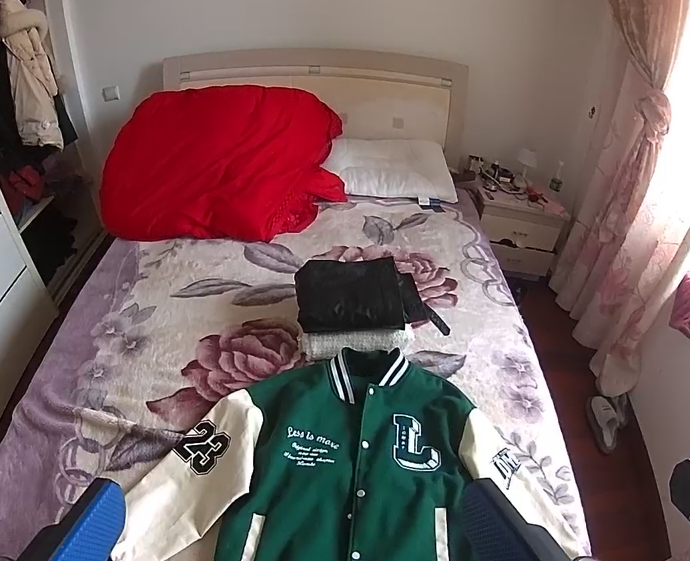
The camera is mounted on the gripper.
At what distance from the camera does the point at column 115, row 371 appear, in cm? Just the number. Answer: 87.0
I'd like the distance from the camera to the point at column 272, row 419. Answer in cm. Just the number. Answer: 78.0
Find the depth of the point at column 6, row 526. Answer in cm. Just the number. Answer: 51.3
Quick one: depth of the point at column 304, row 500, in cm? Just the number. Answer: 64.0
